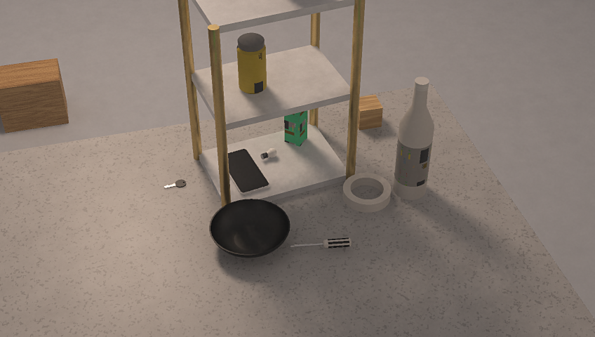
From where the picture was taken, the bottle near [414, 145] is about 182cm away.
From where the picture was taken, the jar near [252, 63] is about 176cm away.
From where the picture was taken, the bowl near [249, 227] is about 185cm away.
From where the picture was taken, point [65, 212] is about 189cm away.
